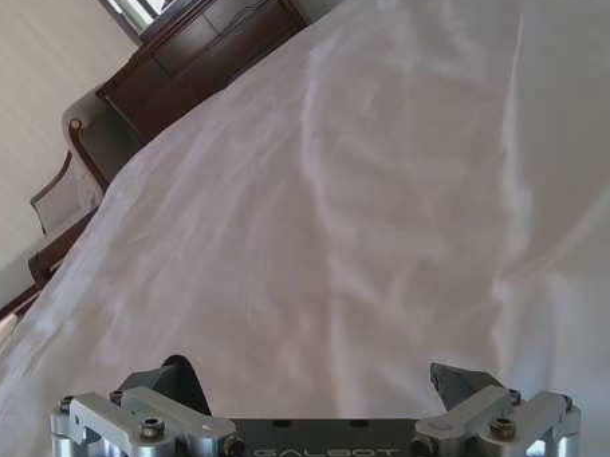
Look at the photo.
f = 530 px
Q1. What's the length of the vector from the spot at [524, 236] to the spot at [250, 157] (centimeters)? A rough figure will do. Write numbers in words.
A1. Forty-eight centimetres

Q2. does the camera sit more than 670 centimetres from the spot at [93, 28]
(Y/N)
A2. N

Q3. How far back from the lens is the spot at [319, 208] (centimeters)? A rough figure will do. Write numbers in words.
A3. Forty-seven centimetres

Q4. What distance is there between the spot at [498, 162] and the spot at [160, 326] (centimeters)? A rough figure will do. Write numbers in words.
A4. Thirty-two centimetres

Q5. Depth to the spot at [498, 162], please. I need it in centimeters. A rough figure will do. Write numbers in words.
A5. Thirty-five centimetres

Q6. Say the depth of the spot at [250, 157]. I need it in centimeters. A rough figure will do. Write numbers in words.
A6. Seventy-one centimetres

Q7. depth of the spot at [208, 338]
I need it in centimeters. A rough figure will do. Write numbers in words.
A7. Forty-one centimetres

Q8. Please give distance of the spot at [208, 338] from the spot at [93, 28]. I need it in centimeters. A rough figure will do. Write numbers in words.
A8. Three hundred twenty-nine centimetres

